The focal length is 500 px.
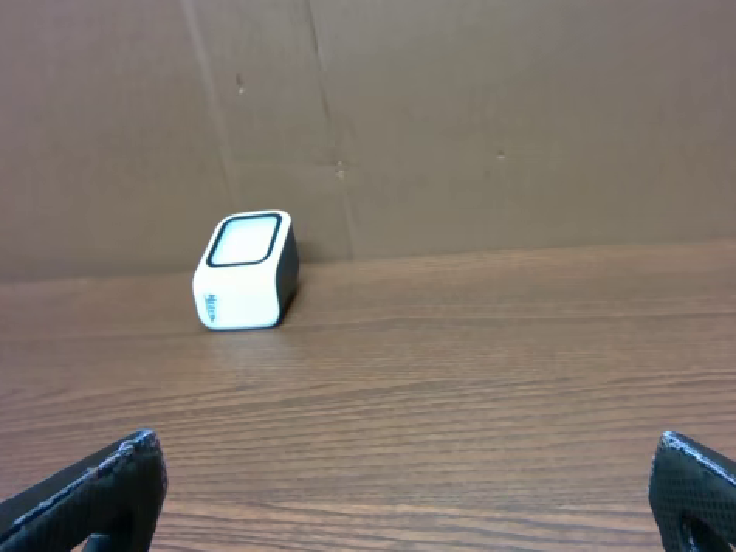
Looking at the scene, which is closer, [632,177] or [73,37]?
[632,177]

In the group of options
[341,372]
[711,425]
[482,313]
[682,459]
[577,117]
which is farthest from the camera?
[577,117]

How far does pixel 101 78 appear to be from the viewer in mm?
626

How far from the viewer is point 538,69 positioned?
0.516 m

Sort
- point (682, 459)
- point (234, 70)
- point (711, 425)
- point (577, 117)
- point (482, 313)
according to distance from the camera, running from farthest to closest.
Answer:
point (234, 70) → point (577, 117) → point (482, 313) → point (711, 425) → point (682, 459)

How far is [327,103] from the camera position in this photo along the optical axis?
1.904 ft

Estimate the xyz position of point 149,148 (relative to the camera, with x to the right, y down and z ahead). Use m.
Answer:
(-0.274, -0.161, 0.652)

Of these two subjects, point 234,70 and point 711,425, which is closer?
point 711,425

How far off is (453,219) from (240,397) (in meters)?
0.324

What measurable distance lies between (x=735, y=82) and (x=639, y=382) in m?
0.348

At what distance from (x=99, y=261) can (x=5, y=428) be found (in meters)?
0.349

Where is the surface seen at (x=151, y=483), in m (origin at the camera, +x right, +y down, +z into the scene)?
(-0.039, 0.038, 0.094)

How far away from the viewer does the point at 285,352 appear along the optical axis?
47.8cm

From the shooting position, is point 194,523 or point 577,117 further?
point 577,117

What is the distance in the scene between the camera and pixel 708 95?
49.2cm

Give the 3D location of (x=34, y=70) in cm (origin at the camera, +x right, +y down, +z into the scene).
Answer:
(-40.6, -25.1, 64.0)

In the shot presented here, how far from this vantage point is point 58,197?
0.714 meters

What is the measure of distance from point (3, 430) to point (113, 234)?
33.9 cm

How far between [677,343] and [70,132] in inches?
28.70

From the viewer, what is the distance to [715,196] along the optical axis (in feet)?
1.738

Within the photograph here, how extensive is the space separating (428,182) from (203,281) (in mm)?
274

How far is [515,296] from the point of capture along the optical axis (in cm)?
50.3

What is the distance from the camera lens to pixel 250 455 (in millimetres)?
361
